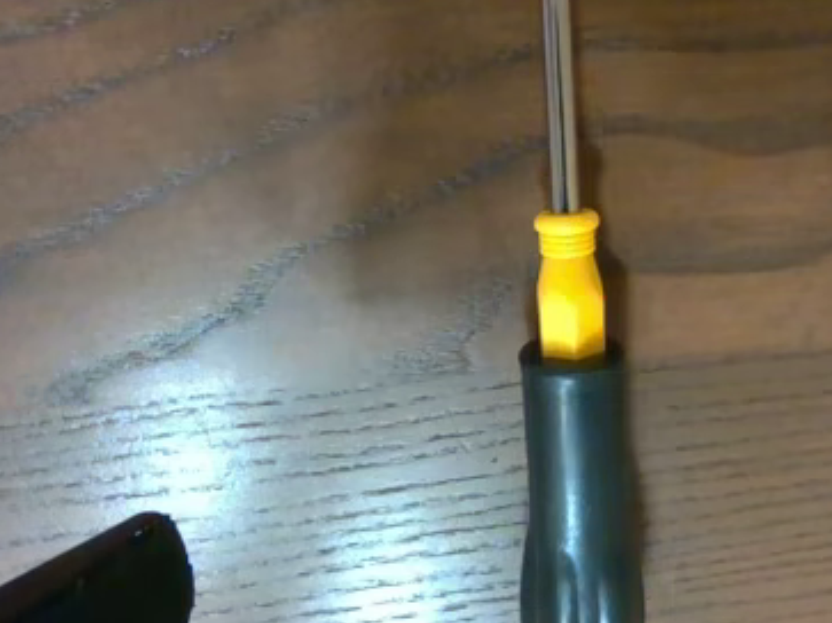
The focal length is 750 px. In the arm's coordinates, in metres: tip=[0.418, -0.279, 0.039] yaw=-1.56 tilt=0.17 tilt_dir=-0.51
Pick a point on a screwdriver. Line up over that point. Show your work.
Screwdriver: pixel (583, 603)
Going straight down, the gripper lands at: (501, 417)
Offset right in the image: about 0.014 m
Offset up in the image: about -0.029 m
Image right, in the arm's axes = (cos(yaw), sin(yaw)) = (cos(-1.56), sin(-1.56)) = (0.011, -1.000)
Image up, in the arm's axes = (-sin(yaw), cos(yaw)) = (1.000, 0.011)
Move = offset right * image right + offset up * image up = 0.014 * (0.011, -1.000) + (-0.029) * (1.000, 0.011) = (-0.029, -0.014) m
Goal = tip + move = (0.418, -0.279) + (-0.029, -0.014) = (0.389, -0.293) m
Length of the move = sqrt((-0.029)^2 + (-0.014)^2) = 0.032 m
Lined up before moving (within 0.02 m)? 0.032 >= 0.02, so no
